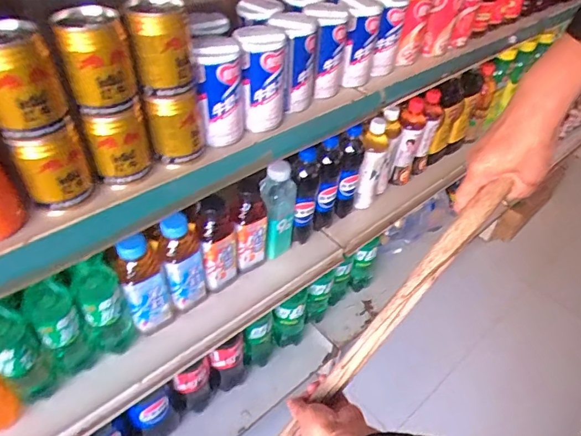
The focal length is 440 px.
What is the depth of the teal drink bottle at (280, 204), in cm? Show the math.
Opposite edges: (275, 161), (284, 253)
True size ≈ 17.5 cm
Size in the image = sqrt((284 - 275)^2 + (253 - 161)^2) = 92 px
Distance = focal length * true size / size in the image = 440 * 17.5 / 92 = 83.7 cm
